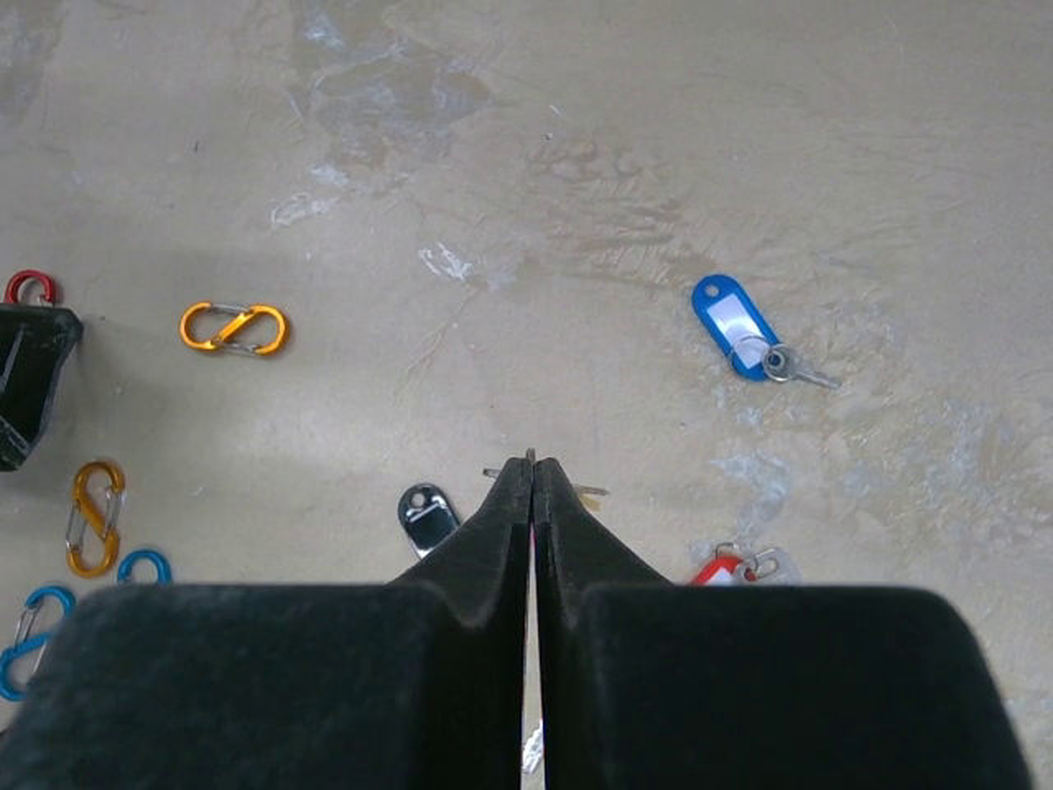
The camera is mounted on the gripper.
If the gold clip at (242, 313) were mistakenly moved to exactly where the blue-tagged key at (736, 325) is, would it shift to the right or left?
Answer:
Right
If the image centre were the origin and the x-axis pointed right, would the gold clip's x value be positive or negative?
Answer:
Negative
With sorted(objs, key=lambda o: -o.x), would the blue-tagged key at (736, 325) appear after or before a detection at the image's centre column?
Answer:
Before
